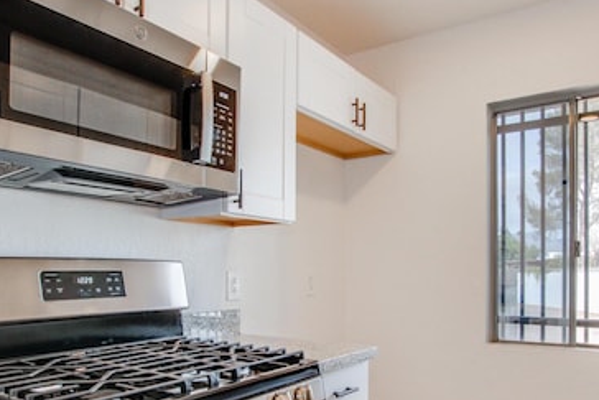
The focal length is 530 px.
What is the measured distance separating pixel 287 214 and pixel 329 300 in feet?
3.50

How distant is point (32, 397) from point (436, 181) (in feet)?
7.44

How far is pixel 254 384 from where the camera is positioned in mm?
1281

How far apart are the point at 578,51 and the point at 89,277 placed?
2332 millimetres

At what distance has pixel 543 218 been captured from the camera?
2.61 meters

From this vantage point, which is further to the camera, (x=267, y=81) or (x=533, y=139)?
(x=533, y=139)

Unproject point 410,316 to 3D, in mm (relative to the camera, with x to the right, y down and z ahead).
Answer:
(610, 644, 2841)

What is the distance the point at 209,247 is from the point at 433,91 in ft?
5.03

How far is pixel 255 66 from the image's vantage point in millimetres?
1963

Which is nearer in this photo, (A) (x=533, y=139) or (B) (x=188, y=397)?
(B) (x=188, y=397)

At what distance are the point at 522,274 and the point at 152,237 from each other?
6.00 ft

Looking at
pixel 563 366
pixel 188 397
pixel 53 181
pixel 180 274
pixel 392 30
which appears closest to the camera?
pixel 188 397

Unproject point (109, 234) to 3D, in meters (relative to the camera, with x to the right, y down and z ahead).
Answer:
(-0.63, 0.12, 1.77)

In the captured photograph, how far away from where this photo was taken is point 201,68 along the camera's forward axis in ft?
5.36

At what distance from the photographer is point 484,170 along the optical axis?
8.90 feet

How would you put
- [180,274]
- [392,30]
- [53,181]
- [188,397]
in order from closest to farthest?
[188,397], [53,181], [180,274], [392,30]

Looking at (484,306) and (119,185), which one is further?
(484,306)

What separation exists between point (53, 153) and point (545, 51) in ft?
7.55

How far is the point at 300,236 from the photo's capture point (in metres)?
2.73

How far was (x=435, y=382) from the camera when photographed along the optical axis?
2.72m

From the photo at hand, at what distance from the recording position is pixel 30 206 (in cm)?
157

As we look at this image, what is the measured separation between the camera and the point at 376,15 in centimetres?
279

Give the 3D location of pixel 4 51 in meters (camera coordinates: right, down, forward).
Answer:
(-0.63, -0.31, 1.19)
